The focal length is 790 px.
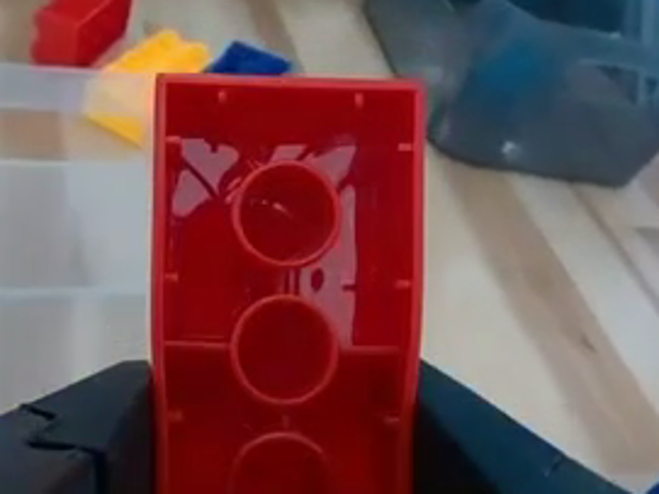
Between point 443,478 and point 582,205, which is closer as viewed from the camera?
point 443,478

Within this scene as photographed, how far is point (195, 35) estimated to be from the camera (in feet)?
1.393

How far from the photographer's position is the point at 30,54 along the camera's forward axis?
14.17 inches

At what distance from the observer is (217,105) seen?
0.093 m

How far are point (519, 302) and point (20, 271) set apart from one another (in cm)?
20.5

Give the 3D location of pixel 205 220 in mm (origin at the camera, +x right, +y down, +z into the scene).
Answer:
(-15, -3, 93)

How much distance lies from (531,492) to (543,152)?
0.365 metres

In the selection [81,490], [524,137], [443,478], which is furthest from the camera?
[524,137]

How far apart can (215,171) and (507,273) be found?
11.16 inches

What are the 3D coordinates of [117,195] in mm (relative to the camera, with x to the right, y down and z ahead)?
(-85, -21, 307)

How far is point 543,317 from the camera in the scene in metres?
0.347

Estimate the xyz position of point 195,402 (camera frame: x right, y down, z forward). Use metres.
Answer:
(-0.016, 0.018, 0.091)

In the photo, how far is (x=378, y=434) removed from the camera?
0.095 m

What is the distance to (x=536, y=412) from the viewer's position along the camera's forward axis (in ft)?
0.993

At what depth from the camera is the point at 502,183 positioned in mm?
418

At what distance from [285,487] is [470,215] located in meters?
0.304

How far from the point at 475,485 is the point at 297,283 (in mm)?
31

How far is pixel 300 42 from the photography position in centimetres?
45.7

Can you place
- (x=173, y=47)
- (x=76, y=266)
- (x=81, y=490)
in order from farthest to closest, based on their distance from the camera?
1. (x=173, y=47)
2. (x=76, y=266)
3. (x=81, y=490)

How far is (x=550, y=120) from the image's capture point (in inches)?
15.97

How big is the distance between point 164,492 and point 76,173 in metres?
0.240

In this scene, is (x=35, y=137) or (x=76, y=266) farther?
(x=35, y=137)

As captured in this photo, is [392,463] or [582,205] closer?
[392,463]
